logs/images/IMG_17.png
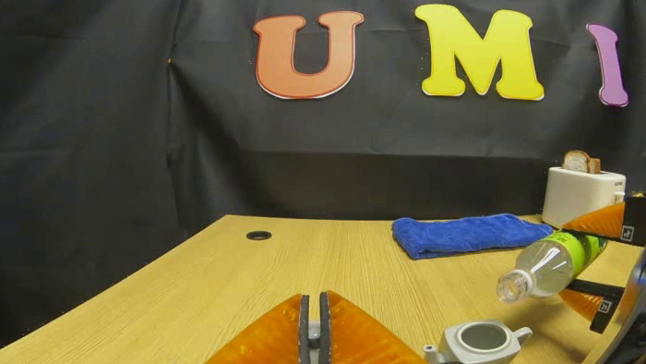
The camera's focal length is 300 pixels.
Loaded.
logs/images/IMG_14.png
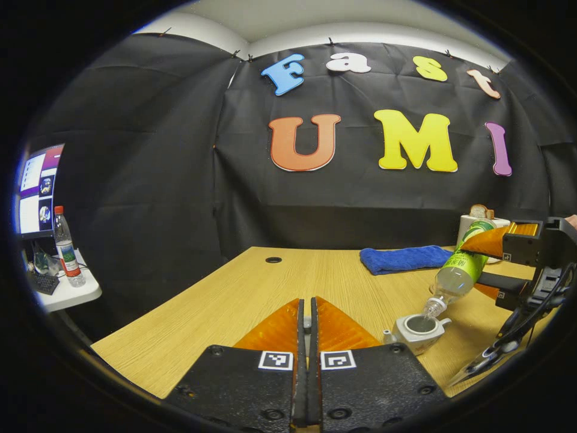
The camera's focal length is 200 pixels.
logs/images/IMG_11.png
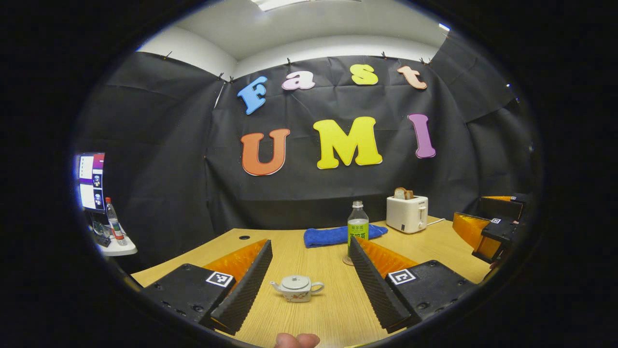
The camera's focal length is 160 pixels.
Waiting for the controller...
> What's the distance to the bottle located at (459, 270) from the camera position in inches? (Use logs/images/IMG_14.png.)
5.9 inches.
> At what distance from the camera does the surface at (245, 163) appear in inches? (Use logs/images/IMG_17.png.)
30.4 inches.
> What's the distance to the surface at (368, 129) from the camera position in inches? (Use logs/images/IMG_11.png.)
29.1 inches.
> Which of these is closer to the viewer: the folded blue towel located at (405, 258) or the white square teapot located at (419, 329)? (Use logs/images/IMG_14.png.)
The white square teapot.
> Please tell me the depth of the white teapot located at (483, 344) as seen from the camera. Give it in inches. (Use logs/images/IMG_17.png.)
7.0 inches.
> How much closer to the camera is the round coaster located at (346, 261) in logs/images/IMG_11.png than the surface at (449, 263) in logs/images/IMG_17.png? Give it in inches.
2.8 inches.
